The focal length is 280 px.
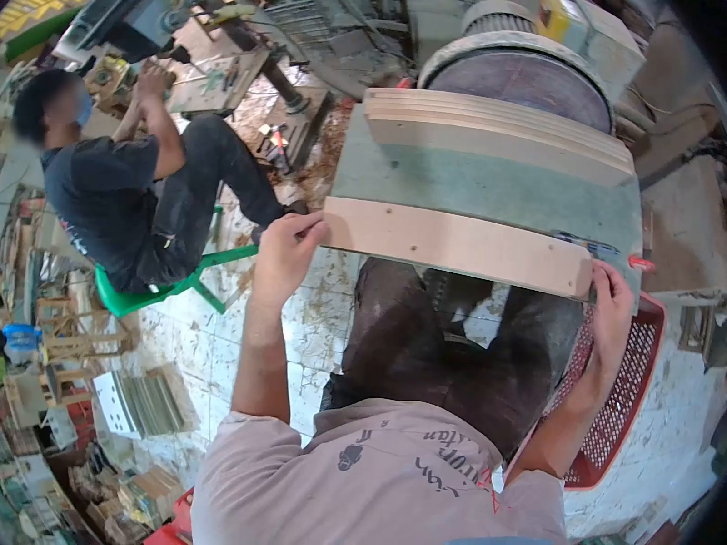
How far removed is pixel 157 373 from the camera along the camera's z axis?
1145mm

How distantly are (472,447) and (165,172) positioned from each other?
77.7cm

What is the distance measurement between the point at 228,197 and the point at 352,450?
3.936ft

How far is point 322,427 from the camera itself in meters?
0.412

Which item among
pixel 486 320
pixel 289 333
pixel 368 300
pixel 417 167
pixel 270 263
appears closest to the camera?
pixel 270 263

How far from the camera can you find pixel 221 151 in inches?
23.37

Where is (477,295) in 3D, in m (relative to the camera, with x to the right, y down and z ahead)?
(0.386, 0.077, 0.887)

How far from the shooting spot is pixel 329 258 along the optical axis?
1.015 m

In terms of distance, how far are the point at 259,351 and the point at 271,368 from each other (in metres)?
0.032

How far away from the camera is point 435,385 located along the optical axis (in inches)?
16.67

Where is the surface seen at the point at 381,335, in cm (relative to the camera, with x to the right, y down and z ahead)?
(3.2, 11.1, 48.6)

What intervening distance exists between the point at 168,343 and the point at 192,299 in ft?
1.048

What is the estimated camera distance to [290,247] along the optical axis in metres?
0.301

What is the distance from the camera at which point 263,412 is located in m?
0.315

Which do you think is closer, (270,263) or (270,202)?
(270,263)

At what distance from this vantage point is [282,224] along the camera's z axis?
305 mm

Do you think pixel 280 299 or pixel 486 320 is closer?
pixel 280 299

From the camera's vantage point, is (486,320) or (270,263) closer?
(270,263)

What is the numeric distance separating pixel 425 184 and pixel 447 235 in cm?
7.7

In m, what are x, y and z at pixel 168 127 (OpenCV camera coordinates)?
(-0.473, -0.369, 0.499)

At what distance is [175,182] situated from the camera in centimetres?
55.1

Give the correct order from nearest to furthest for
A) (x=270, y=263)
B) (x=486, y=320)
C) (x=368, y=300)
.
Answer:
(x=270, y=263)
(x=368, y=300)
(x=486, y=320)

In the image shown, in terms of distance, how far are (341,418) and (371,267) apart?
0.331 m
